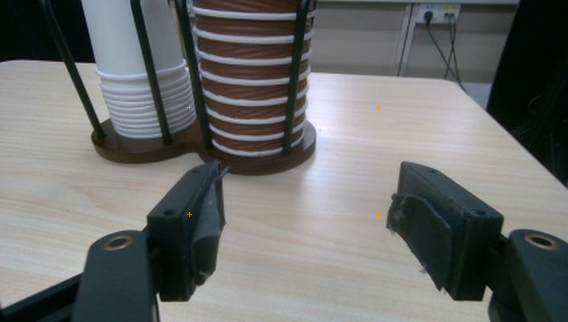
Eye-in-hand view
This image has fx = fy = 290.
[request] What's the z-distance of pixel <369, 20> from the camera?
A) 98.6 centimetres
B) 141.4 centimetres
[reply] B) 141.4 centimetres
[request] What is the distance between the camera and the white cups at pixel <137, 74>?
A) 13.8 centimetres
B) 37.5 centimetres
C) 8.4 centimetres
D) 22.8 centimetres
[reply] D) 22.8 centimetres
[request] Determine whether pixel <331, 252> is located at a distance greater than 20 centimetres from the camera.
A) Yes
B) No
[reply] B) No
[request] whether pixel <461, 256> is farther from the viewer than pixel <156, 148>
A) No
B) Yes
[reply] A) No
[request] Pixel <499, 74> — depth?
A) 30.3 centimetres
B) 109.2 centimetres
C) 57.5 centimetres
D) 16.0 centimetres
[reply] B) 109.2 centimetres
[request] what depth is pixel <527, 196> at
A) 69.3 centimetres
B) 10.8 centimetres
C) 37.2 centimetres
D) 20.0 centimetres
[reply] D) 20.0 centimetres
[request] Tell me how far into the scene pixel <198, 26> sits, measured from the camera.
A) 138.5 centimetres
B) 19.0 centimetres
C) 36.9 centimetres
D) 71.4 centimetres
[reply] B) 19.0 centimetres
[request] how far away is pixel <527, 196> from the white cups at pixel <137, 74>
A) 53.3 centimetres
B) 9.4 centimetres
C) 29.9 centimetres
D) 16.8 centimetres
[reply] C) 29.9 centimetres
